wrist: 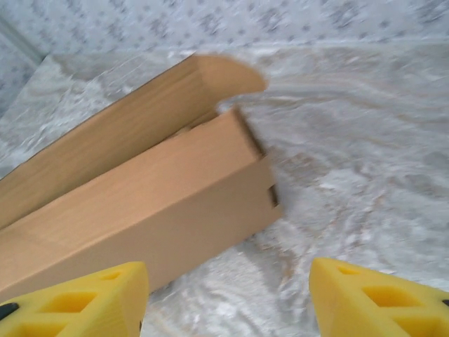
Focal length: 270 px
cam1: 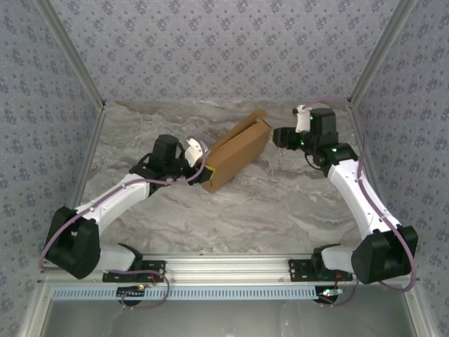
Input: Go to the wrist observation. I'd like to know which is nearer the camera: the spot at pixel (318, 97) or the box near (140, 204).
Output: Should be the box near (140, 204).
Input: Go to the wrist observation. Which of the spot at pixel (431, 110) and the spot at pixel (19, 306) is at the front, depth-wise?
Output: The spot at pixel (19, 306) is nearer.
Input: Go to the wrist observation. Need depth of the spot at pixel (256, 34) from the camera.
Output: 49.2 centimetres, roughly.
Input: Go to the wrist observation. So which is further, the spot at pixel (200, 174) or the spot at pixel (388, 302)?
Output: It would be the spot at pixel (200, 174).
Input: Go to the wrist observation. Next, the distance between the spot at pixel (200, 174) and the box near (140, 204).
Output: Approximately 5.2 centimetres.
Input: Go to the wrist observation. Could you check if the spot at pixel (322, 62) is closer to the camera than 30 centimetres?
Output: No.
